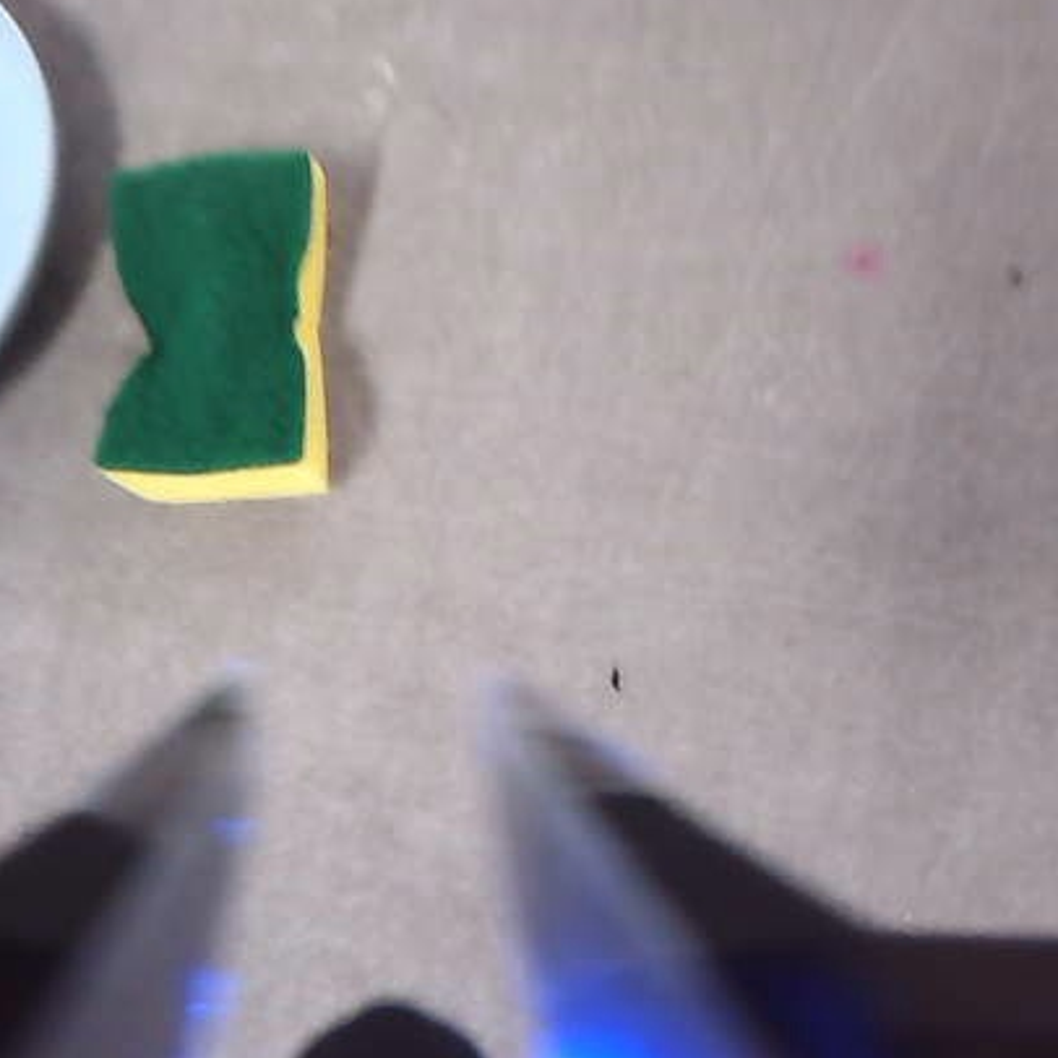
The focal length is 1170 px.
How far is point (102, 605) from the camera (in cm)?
37.2
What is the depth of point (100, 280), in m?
0.398
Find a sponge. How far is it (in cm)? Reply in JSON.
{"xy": [222, 233], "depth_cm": 34.4}
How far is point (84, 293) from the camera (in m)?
0.399
